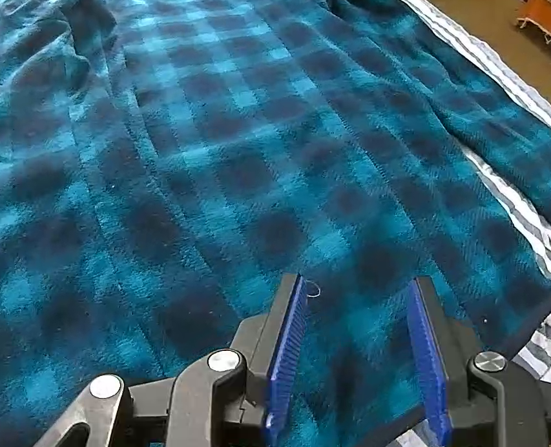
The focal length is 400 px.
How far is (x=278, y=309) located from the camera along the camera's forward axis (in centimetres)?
10.3

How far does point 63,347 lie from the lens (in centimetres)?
17.1

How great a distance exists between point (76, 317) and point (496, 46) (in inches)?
63.09

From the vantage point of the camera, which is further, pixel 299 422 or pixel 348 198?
pixel 348 198

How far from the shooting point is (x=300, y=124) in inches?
11.76

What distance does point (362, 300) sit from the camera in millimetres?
221

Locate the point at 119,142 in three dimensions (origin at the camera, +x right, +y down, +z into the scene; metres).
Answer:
(-0.103, -0.049, 0.240)

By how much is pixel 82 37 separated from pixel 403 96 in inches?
11.72

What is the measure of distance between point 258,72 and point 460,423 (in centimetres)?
32.3

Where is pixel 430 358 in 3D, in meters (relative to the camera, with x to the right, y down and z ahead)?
(0.034, 0.031, 0.081)

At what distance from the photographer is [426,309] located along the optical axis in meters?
0.10

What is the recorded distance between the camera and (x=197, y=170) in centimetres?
26.3

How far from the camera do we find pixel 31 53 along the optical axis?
0.26 meters

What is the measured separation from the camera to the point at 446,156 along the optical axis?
12.05 inches

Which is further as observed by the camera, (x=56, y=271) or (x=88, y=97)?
(x=88, y=97)

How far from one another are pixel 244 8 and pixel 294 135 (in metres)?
0.21
